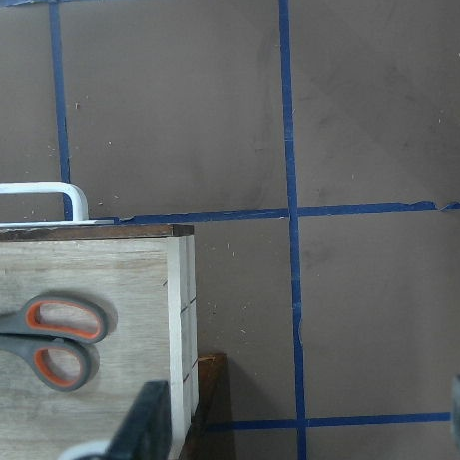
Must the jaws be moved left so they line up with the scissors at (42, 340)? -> yes
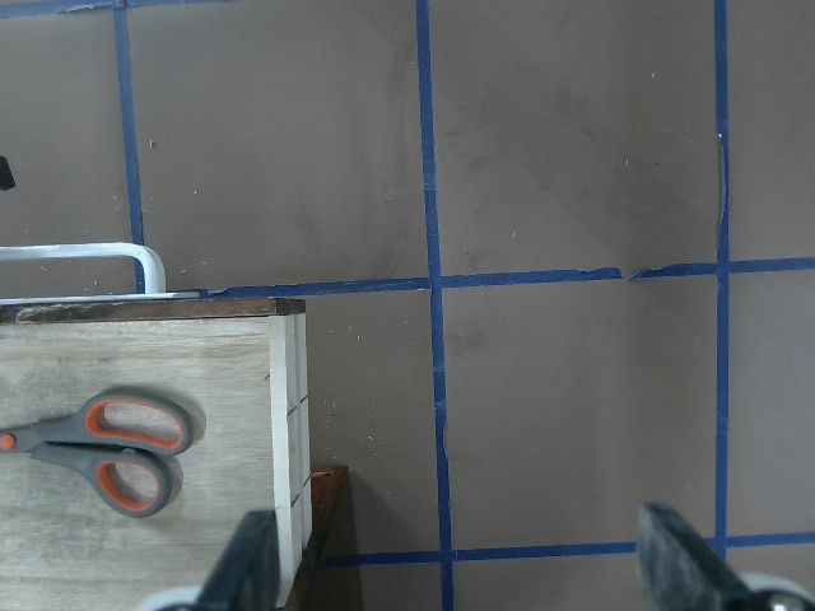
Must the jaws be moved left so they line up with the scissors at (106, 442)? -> yes
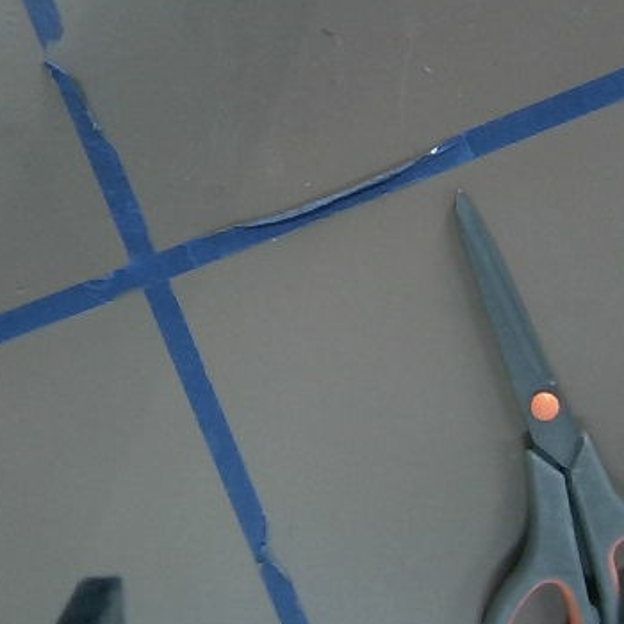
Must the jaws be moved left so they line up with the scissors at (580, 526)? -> no
